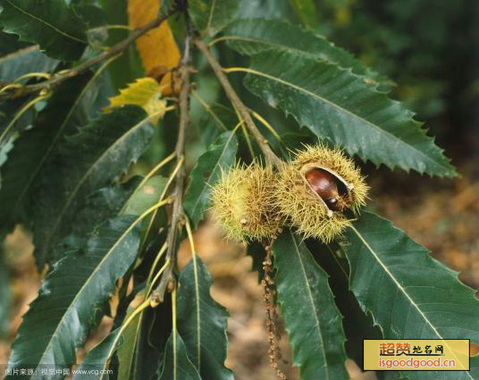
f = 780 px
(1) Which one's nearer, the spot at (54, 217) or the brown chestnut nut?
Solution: the brown chestnut nut
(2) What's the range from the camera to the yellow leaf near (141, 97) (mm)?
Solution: ~607 millimetres
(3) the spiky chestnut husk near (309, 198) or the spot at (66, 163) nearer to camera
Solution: the spiky chestnut husk near (309, 198)
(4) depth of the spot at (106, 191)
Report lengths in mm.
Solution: ~592 millimetres
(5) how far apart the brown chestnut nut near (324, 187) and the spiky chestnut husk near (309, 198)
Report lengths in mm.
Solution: ~12 millimetres
